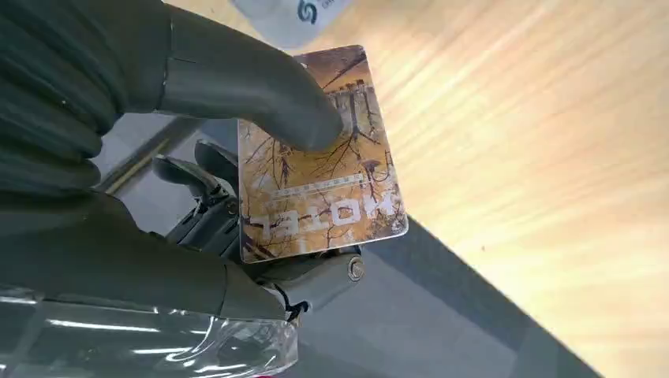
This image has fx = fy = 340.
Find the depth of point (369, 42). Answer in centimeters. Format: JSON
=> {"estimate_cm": 18.3}
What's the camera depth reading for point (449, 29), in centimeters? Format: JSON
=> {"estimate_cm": 16.4}
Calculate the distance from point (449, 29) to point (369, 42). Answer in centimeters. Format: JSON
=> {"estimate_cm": 4.1}
